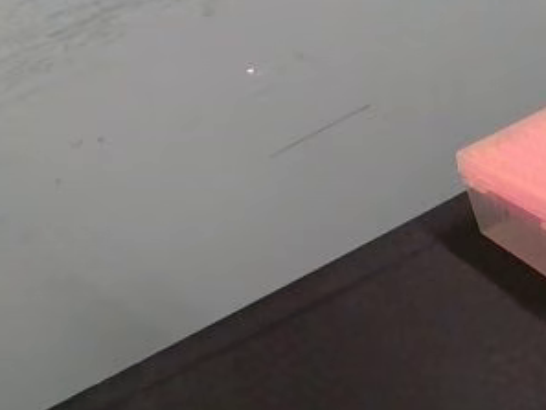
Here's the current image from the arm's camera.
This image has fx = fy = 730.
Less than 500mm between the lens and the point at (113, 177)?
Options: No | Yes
No
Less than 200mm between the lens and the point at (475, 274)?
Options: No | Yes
No
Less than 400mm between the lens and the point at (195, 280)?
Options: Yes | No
No
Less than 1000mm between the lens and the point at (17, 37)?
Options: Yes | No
Yes
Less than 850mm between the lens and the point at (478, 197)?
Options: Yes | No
Yes
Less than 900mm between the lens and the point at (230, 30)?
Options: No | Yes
Yes
